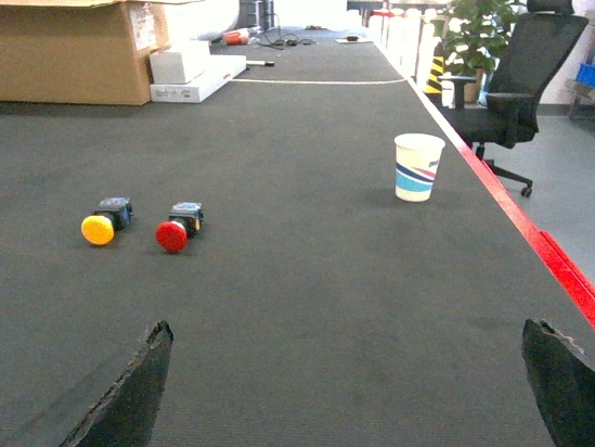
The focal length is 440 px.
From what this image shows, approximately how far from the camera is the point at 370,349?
400 millimetres

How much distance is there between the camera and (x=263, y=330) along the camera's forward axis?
1.394 feet

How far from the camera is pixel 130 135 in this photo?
0.980 metres

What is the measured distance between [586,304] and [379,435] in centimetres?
29.9

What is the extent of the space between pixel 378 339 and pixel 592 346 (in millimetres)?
203

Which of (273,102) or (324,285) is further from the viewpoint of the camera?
(273,102)

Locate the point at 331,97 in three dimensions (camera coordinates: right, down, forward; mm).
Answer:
(99, -369, 1289)

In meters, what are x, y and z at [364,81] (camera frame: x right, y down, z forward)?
(0.226, -0.474, 1.473)

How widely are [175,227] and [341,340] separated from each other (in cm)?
24.8

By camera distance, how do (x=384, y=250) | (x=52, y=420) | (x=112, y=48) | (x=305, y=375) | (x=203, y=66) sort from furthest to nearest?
(x=203, y=66)
(x=112, y=48)
(x=384, y=250)
(x=305, y=375)
(x=52, y=420)

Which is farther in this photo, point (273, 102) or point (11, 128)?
point (273, 102)

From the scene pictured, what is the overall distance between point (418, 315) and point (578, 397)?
1.236ft

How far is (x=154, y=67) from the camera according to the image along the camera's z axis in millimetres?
1200

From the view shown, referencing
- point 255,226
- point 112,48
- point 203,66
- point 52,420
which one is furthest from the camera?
point 203,66

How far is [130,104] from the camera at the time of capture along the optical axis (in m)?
1.199

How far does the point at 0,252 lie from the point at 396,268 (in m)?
0.495

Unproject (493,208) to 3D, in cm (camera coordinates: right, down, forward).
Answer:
(30.1, -2.2, 66.2)

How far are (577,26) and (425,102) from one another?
1.502m

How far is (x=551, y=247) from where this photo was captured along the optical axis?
0.564m

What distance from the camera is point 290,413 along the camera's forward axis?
1.116 ft

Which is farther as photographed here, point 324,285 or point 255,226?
point 255,226

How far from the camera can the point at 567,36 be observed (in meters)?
2.187

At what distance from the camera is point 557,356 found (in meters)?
0.086
